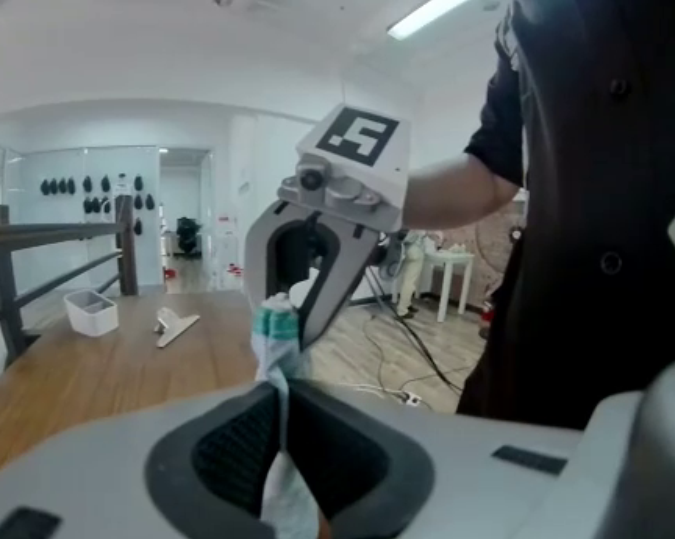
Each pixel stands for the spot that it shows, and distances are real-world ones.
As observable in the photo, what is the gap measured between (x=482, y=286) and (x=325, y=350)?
93.23 inches

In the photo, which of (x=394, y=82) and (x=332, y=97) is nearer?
(x=332, y=97)

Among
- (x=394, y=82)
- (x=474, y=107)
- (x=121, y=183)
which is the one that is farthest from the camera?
(x=394, y=82)

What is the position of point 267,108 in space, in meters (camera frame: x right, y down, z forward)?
(-0.616, -1.608, 1.975)

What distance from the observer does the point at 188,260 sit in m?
5.009

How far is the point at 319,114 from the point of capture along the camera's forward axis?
2.312 metres

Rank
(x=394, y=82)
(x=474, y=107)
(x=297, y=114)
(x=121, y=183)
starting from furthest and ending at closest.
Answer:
(x=394, y=82) → (x=474, y=107) → (x=297, y=114) → (x=121, y=183)

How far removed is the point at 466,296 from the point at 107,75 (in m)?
4.684

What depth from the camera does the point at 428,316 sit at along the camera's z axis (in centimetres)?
300.3

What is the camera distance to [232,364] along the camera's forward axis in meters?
0.407

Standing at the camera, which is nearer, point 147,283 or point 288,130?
point 288,130

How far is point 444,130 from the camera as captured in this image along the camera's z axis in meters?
2.942

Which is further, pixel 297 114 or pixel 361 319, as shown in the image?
pixel 361 319

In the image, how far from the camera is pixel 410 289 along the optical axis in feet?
9.340

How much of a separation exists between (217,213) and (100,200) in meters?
2.017

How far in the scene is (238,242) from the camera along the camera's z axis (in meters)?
3.047

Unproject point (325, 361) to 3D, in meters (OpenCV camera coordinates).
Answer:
(-0.073, 0.724, 1.793)

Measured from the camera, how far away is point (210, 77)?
159.4cm

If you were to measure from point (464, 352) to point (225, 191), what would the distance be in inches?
149.39

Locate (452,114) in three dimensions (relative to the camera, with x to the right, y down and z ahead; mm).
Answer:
(1643, -2036, 2815)

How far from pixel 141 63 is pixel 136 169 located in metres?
2.083

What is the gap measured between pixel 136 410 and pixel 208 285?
371.8cm

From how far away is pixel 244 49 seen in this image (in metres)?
1.713
